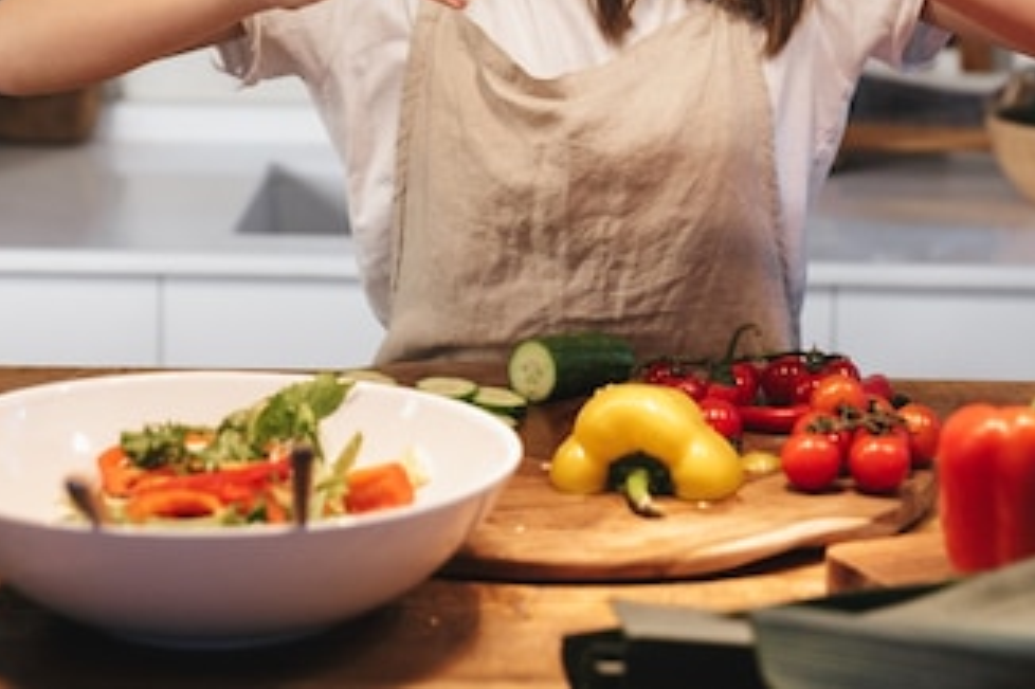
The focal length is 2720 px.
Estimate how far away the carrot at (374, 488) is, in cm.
168.9
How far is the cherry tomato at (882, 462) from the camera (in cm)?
183.8
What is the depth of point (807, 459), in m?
1.848
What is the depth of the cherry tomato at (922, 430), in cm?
191.1
